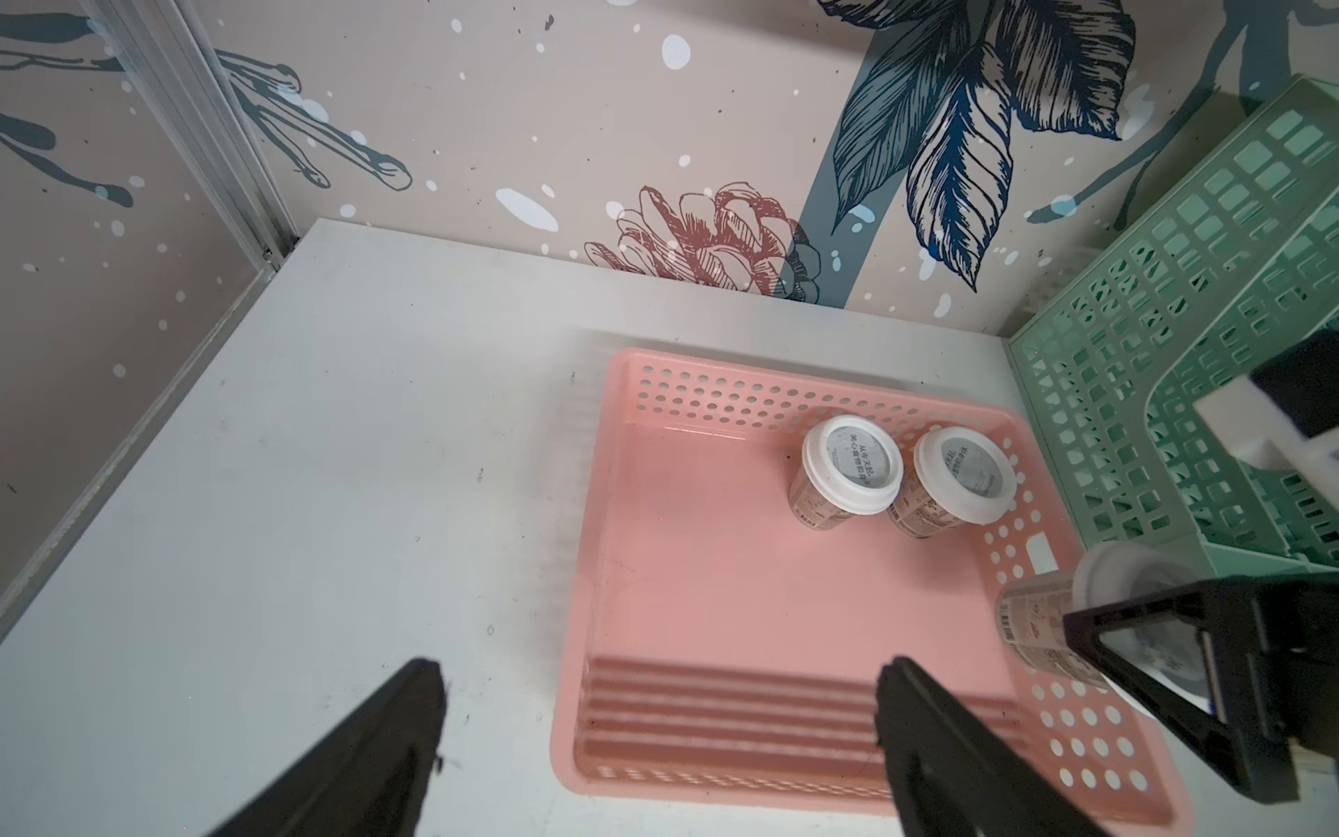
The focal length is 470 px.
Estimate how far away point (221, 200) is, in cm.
44.8
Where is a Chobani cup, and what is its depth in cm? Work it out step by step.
Position in the image: (848, 478)
Edges: (833, 527), (865, 419)
Size in pixels = √((865 − 833)² + (527 − 419)²) = 113 px
True size ≈ 8.2 cm
Distance = focal length × true size / size in pixels = 470 × 8.2 / 113 = 34.1 cm
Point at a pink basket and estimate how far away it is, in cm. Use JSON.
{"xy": [741, 620], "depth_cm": 34.4}
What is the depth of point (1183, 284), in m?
0.375
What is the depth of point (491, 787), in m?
0.275
